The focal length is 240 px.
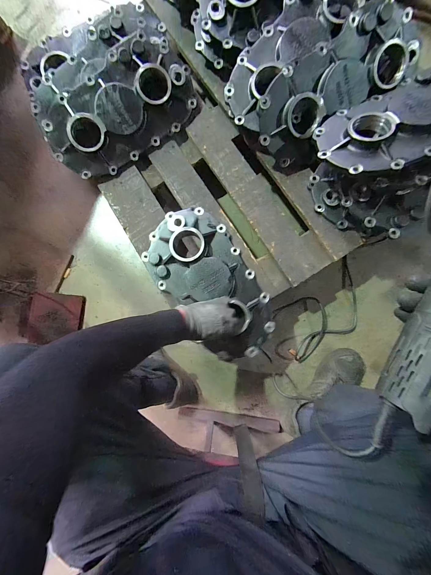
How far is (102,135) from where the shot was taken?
634 mm

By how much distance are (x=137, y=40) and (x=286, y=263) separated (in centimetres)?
66.8

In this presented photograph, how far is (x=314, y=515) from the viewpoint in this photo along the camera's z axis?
0.340m

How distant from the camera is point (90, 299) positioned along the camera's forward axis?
0.806 metres

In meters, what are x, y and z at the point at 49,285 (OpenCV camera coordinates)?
(-0.555, -0.007, 0.811)

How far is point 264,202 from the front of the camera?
63.3 centimetres

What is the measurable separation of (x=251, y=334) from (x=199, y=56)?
30.59 inches

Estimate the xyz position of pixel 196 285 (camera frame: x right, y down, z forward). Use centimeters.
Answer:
(-4.7, -0.6, 61.2)

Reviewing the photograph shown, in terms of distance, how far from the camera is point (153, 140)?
0.675 meters

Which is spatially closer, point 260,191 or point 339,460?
point 339,460

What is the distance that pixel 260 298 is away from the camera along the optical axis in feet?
1.970

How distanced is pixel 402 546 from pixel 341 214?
23.17 inches

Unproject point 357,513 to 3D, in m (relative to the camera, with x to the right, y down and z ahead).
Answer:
(0.188, 0.300, 0.322)

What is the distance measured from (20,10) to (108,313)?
121.1 centimetres

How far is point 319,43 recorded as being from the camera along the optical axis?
0.524m

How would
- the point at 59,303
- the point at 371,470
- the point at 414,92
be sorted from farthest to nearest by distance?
the point at 59,303
the point at 414,92
the point at 371,470

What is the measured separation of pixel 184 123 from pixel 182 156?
0.092 metres

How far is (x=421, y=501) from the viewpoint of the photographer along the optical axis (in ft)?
0.933

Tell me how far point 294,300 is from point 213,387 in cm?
36.0

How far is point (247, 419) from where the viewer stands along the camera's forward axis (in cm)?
70.8

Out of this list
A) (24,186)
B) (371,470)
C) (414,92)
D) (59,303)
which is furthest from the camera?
(24,186)

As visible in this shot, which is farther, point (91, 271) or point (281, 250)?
point (91, 271)

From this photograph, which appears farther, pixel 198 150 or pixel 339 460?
pixel 198 150
